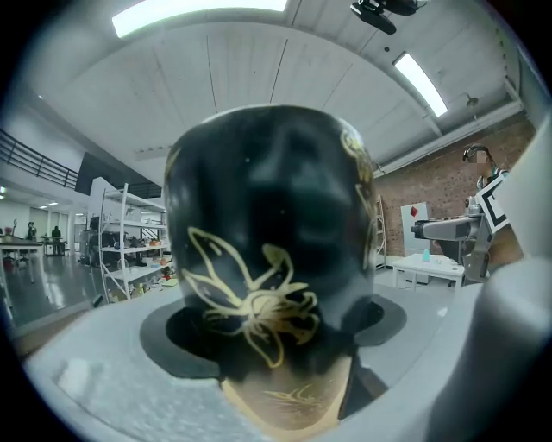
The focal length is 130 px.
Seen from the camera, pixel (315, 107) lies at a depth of 1.4 meters.
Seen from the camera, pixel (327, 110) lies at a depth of 1.4 meters.
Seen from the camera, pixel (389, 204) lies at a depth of 2.7 meters.
